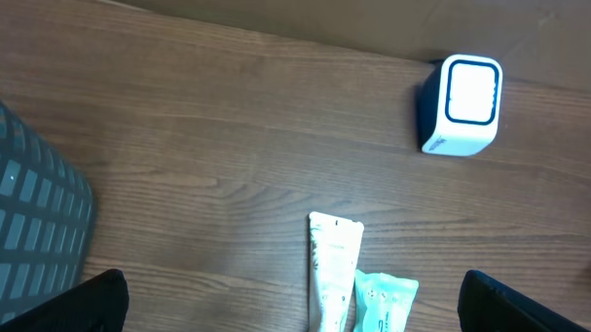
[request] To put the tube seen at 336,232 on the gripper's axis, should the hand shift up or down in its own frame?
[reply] down
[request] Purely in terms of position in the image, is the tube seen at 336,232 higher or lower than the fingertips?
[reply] higher
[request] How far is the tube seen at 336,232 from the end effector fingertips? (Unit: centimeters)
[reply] roughly 33.3 cm
